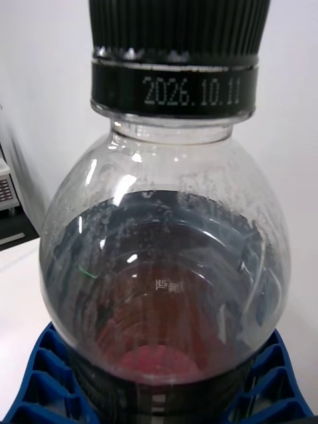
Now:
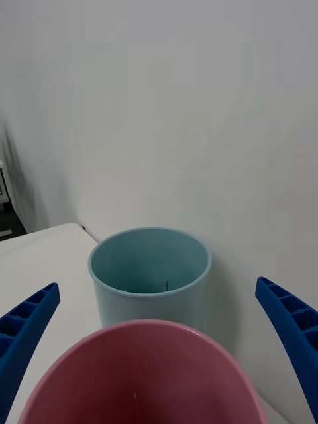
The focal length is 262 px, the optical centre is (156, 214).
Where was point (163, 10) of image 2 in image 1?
out of view
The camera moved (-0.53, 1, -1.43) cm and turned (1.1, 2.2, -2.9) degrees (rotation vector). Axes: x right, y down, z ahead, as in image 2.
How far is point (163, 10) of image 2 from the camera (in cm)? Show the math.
Same point in image 1: out of view, so can't triangulate
Depth by eye ≈ 34.8 cm
